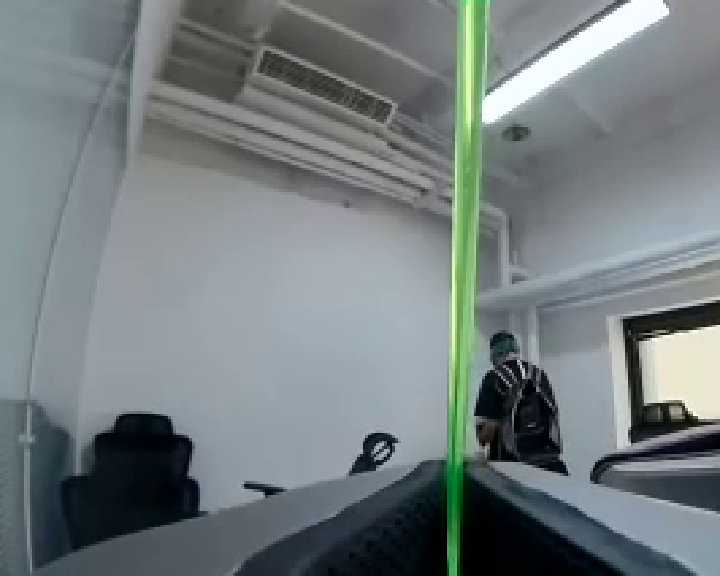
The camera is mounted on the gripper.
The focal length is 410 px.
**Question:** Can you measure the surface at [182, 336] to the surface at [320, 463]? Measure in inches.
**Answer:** 44 inches

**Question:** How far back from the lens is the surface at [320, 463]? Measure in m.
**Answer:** 2.51 metres

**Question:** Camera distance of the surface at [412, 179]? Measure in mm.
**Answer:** 2797 millimetres

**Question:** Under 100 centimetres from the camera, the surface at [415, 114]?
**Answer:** no

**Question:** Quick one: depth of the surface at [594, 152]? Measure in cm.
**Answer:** 283 centimetres

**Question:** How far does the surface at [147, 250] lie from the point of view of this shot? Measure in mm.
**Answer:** 2295 millimetres

